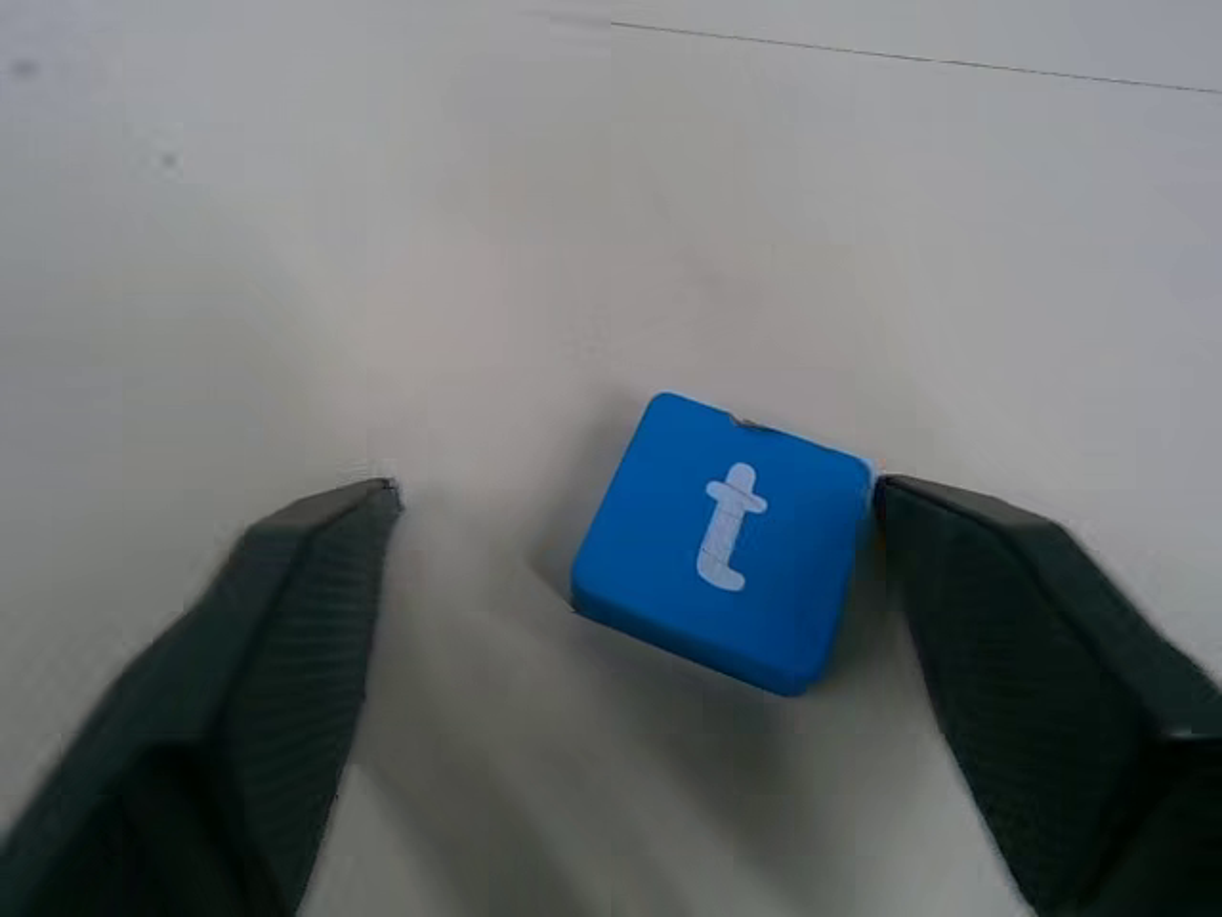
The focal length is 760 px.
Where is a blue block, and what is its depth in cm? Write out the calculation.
Position in the image: (718, 549)
Opposite edges: (604, 501), (847, 586)
Span in pixels = sqrt((847 - 604)**2 + (586 - 501)**2) = 257 px
Actual span ~ 3.1 cm
Depth = focal length * actual span / span in pixels = 760 * 3.1 / 257 = 9.2 cm
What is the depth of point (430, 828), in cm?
8.3
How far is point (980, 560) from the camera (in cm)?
7.6
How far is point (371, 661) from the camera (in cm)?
9.2
